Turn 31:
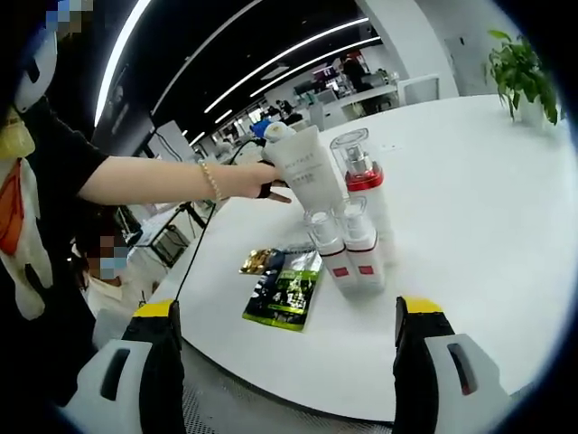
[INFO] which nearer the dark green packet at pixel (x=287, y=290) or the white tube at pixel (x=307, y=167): the white tube
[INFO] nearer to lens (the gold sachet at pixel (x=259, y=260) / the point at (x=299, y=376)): the point at (x=299, y=376)
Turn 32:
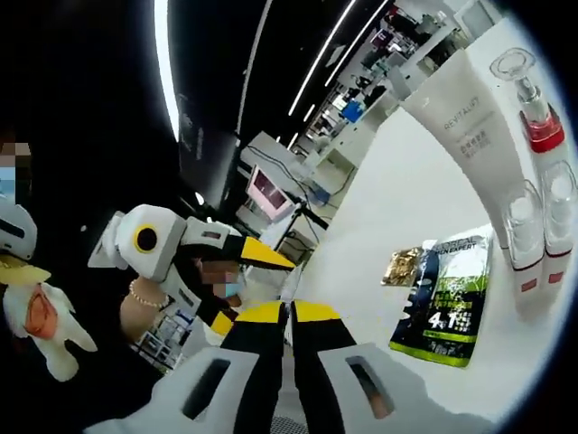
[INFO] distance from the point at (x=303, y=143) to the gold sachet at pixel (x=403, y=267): 5655 millimetres
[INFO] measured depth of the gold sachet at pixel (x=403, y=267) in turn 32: 247 millimetres
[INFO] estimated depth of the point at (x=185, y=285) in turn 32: 167 millimetres
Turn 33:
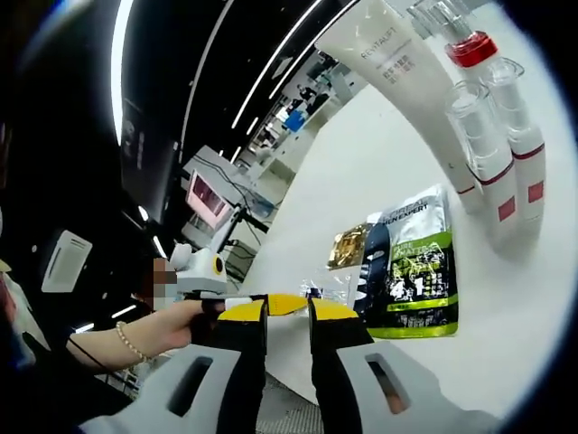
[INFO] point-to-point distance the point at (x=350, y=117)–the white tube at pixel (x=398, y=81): 725 millimetres
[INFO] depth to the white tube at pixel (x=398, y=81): 78 millimetres
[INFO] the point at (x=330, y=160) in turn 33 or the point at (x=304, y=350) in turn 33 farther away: the point at (x=330, y=160) in turn 33
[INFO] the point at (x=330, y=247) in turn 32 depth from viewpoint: 571 millimetres
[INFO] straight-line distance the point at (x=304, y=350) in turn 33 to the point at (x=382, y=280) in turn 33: 133 millimetres
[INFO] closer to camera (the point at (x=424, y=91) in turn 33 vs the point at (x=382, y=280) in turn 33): the point at (x=424, y=91) in turn 33
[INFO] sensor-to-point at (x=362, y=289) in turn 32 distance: 309 millimetres
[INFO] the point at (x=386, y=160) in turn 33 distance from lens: 300 millimetres
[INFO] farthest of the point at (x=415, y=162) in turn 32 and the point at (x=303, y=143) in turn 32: the point at (x=303, y=143) in turn 32
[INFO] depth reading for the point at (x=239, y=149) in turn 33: 5088 millimetres
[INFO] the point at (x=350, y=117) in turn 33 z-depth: 691 millimetres
